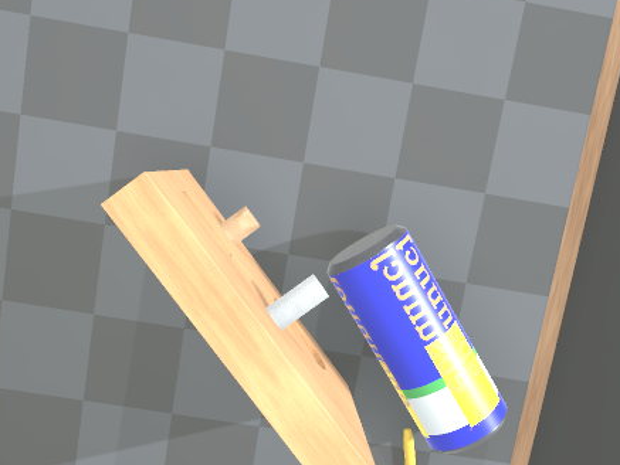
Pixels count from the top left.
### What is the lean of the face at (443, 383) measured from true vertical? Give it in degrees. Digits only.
87

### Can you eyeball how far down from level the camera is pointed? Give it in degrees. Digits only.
84

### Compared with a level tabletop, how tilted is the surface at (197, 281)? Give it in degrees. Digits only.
0

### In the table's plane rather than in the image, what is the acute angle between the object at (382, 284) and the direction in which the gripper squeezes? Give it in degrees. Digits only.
59

